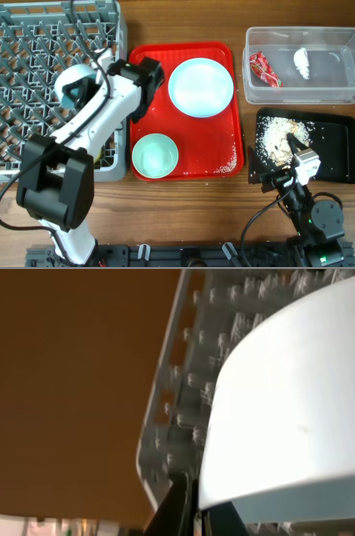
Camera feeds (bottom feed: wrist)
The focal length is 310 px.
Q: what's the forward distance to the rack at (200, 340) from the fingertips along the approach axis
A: Approximately 381 millimetres.
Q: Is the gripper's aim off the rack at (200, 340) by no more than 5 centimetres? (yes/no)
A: No.
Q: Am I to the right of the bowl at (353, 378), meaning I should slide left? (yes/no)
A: No.
